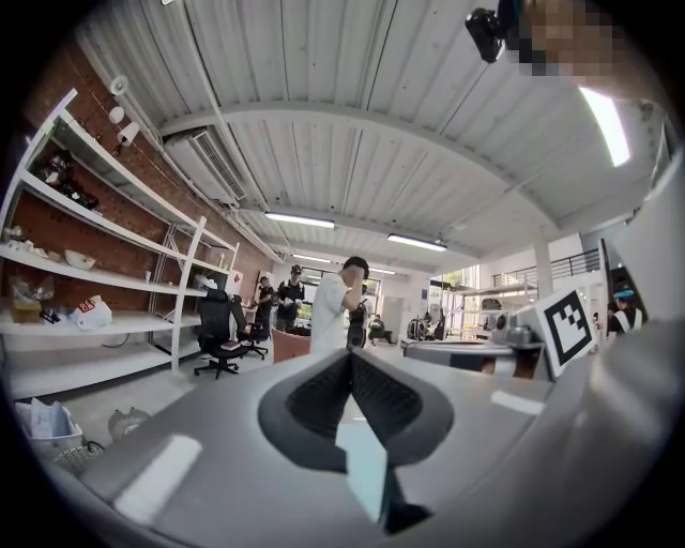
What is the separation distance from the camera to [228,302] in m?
2.10

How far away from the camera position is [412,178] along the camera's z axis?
1.75 metres

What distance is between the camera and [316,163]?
5.799 ft

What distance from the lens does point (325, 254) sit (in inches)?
176.85

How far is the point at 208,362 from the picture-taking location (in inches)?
68.83

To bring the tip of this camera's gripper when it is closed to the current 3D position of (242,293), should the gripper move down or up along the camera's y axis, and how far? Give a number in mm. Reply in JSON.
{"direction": "down", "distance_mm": 526}

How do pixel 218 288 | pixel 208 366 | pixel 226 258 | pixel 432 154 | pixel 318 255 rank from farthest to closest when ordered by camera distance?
pixel 318 255 → pixel 226 258 → pixel 218 288 → pixel 208 366 → pixel 432 154

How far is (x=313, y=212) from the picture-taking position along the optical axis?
9.368ft

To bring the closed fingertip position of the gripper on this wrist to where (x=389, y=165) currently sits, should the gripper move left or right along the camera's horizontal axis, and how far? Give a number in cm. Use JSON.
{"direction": "right", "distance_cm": 50.9}

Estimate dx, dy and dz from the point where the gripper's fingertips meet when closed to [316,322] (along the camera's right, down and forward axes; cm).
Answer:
(-20.3, 29.1, 96.5)

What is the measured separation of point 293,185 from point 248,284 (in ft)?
11.01

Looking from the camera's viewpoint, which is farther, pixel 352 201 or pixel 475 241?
pixel 475 241

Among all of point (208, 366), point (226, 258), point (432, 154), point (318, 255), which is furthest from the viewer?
point (318, 255)

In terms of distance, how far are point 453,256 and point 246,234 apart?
518.6 centimetres

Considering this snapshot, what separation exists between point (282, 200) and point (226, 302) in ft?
6.38

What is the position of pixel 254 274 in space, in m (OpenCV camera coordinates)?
(-2.781, 0.054, 4.593)

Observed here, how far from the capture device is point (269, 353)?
2.81 m

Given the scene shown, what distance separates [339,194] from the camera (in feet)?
7.62

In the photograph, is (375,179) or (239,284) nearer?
(375,179)

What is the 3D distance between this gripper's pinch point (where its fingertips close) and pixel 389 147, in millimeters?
1940

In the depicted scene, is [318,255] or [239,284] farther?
[318,255]

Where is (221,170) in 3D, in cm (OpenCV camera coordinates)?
(-160.2, -132.5, 158.3)

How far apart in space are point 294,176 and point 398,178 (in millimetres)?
1407

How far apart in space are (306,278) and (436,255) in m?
3.69

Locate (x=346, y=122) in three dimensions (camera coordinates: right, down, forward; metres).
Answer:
(0.012, -1.238, 1.045)

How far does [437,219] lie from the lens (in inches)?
97.45

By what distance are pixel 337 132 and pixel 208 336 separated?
257.1 centimetres
